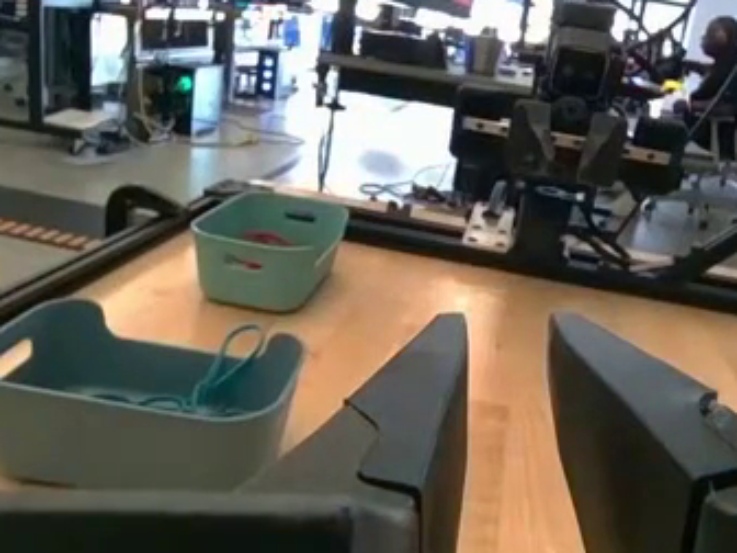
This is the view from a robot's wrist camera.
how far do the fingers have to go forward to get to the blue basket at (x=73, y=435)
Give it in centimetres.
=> 18 centimetres
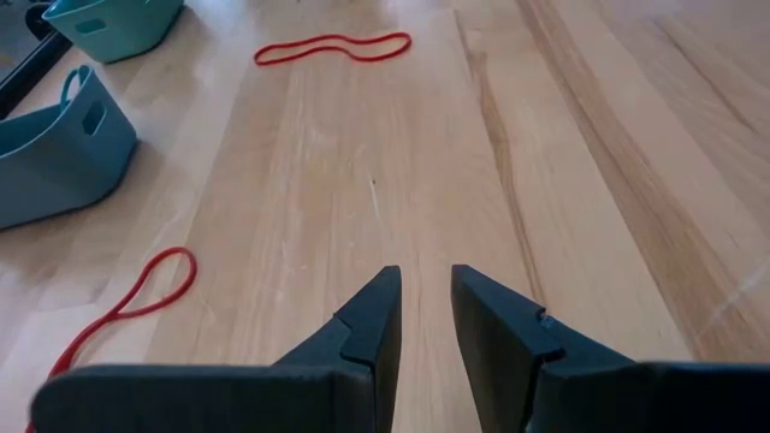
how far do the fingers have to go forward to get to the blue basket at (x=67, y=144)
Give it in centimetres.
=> 15 centimetres
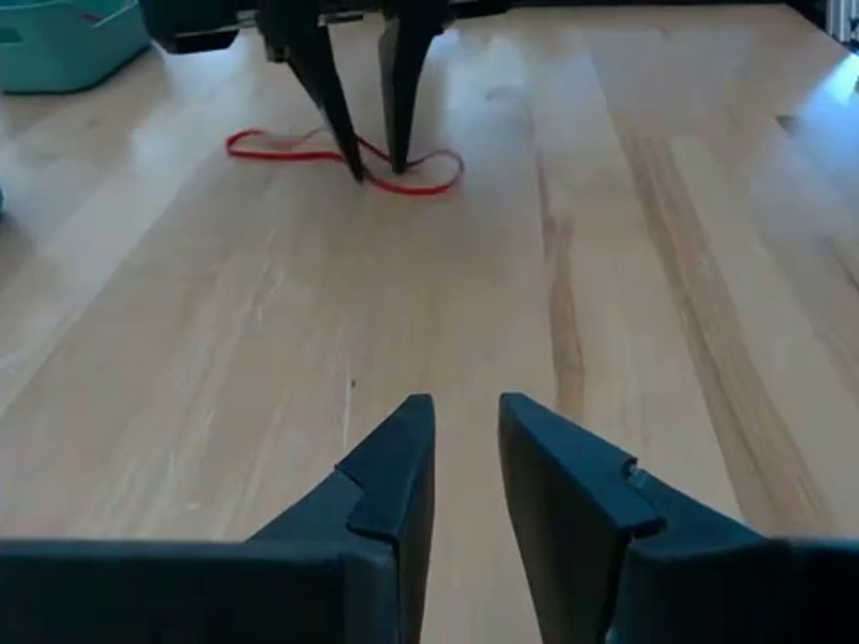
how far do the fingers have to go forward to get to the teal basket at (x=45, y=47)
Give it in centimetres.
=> 34 centimetres
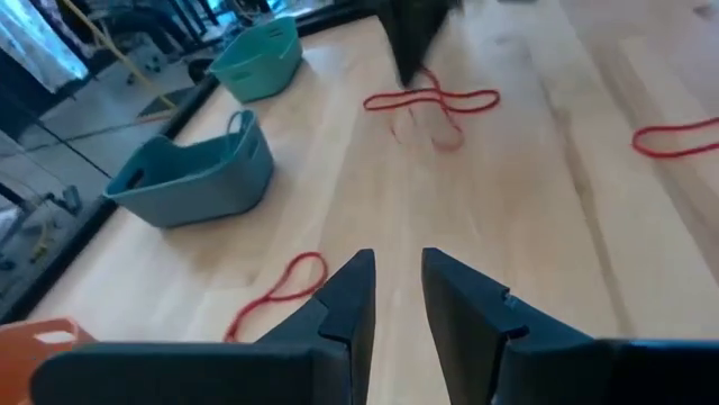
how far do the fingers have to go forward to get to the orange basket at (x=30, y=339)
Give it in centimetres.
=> 11 centimetres
